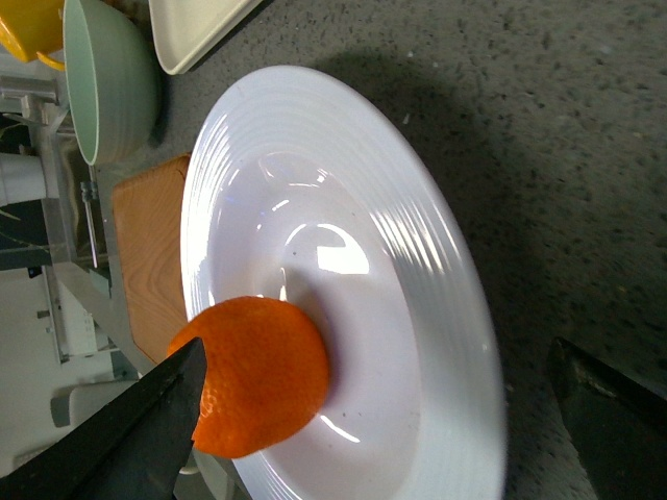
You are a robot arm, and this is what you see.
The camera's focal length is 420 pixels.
Point (186, 190) has a depth from the camera of 233 mm.
In this photo, of point (126, 196) and point (405, 271), the more distant one is point (126, 196).
Of point (558, 309) and point (264, 404), the one with the larger depth is point (264, 404).
Relative to the camera, point (172, 372) sits at a depth of 84 mm.
Judging by eye, point (406, 192) is 109 mm from the camera.
